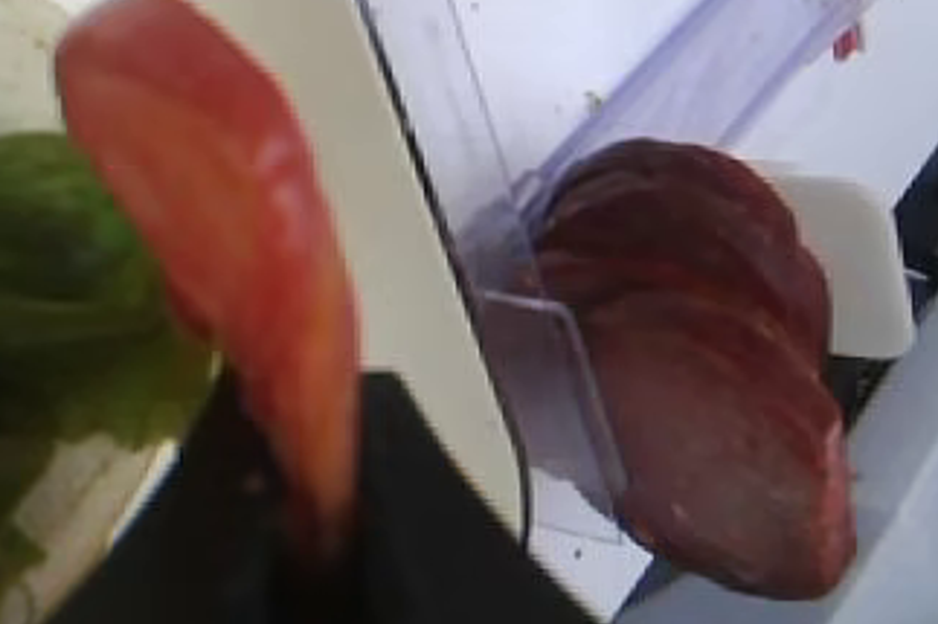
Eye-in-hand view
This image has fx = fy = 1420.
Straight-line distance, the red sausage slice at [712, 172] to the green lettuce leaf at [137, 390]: 5 inches.
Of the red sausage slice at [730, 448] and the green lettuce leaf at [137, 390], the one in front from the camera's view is the green lettuce leaf.
